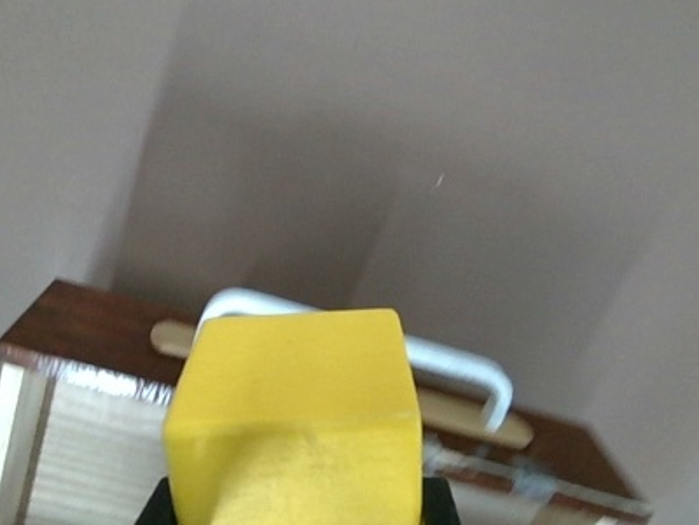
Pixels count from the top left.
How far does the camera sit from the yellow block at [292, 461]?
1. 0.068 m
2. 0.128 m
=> 2
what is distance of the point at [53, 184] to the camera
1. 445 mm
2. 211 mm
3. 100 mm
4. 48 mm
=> 1
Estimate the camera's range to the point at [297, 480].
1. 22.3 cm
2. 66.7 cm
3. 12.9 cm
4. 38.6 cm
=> 3
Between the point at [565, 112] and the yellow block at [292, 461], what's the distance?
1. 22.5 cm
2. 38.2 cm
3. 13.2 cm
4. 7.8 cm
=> 2
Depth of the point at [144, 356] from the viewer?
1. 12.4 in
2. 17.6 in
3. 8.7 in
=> 1
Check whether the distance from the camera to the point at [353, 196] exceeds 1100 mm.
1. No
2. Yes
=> 1
